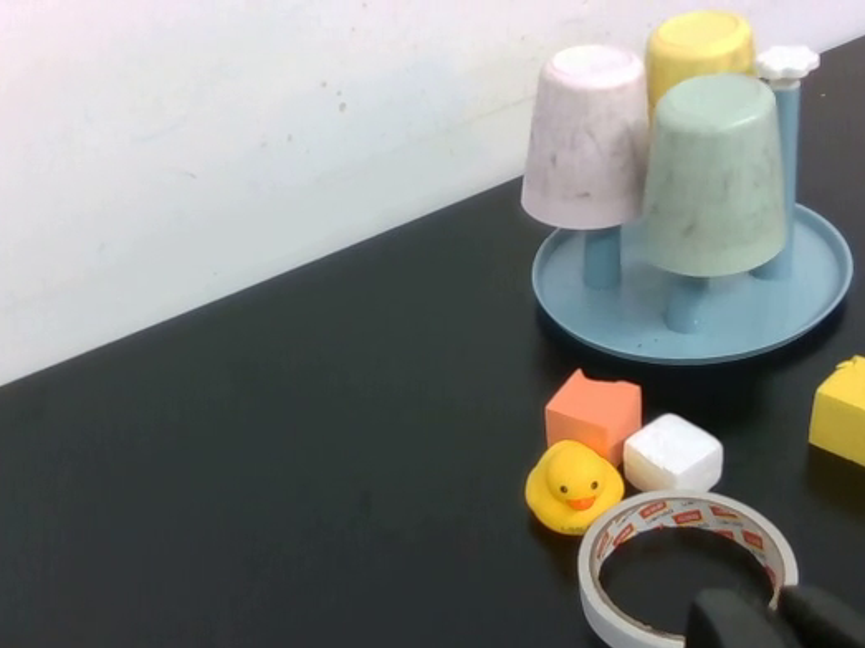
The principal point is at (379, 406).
Tell me the coordinates of the mint-green cup in the camera's frame of reference, where the axes are x right, y down, z forward, in centimeters.
(17.5, -10.0, 52.9)

